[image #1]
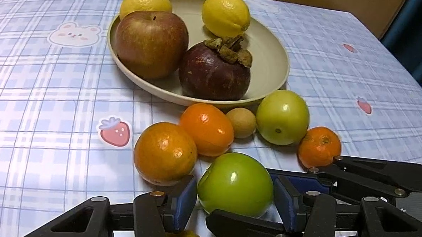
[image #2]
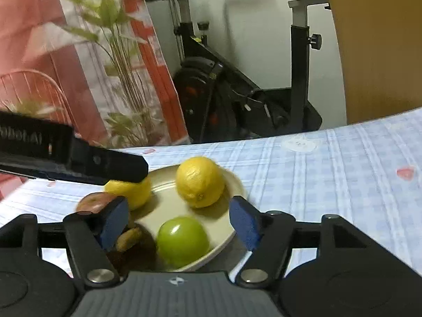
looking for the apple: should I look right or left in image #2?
left
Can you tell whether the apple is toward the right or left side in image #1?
right
